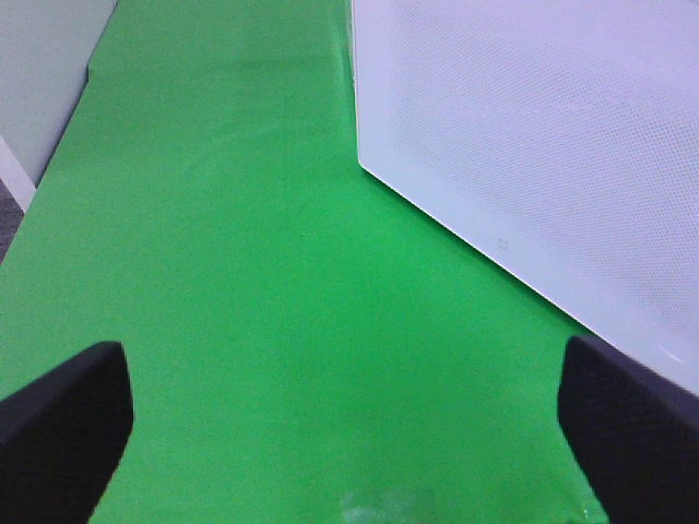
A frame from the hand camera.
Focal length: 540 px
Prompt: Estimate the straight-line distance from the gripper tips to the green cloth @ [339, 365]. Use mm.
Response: 295 mm.

